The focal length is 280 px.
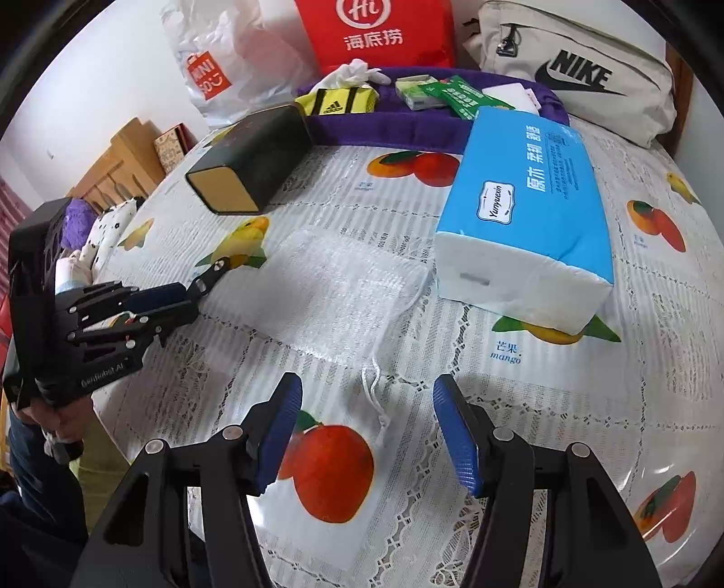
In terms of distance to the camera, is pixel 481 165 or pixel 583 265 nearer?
pixel 583 265

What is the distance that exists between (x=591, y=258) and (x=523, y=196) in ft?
0.139

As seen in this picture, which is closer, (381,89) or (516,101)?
(516,101)

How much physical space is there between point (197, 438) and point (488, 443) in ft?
0.560

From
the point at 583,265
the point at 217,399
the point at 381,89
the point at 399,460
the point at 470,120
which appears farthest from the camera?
the point at 381,89

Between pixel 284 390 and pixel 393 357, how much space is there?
64 millimetres

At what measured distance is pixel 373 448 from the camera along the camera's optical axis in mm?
125

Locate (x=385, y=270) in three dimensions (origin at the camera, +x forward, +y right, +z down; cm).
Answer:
(17.4, 1.1, -2.3)

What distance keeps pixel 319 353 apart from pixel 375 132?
217 millimetres

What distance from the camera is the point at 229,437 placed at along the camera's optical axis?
0.070 metres

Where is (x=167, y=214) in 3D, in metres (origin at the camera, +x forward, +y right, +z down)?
(0.299, -0.280, -0.131)

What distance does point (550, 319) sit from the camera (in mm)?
125

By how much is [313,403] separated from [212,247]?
0.597 ft

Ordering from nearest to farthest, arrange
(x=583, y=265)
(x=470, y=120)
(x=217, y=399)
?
1. (x=583, y=265)
2. (x=217, y=399)
3. (x=470, y=120)

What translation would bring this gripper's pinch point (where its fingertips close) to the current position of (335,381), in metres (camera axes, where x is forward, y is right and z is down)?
(0.017, -0.018, 0.003)

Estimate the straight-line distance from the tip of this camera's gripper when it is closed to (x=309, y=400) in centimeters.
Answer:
3.8

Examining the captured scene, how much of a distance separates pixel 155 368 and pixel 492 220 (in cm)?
25.5

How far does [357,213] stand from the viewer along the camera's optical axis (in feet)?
0.676

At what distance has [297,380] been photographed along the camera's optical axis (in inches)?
4.42

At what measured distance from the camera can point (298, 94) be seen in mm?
307

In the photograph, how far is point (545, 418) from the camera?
0.111 meters

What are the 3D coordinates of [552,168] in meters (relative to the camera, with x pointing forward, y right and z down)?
(0.113, 0.100, -0.076)

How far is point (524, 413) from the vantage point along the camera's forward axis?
0.116 meters

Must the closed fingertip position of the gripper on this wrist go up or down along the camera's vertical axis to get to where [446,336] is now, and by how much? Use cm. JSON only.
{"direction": "up", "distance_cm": 2.1}

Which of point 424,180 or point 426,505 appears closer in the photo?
point 426,505

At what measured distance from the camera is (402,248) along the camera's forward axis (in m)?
0.182

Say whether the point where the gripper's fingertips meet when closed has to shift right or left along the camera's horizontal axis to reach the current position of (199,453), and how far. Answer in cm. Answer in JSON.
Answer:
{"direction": "left", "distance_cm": 5.2}
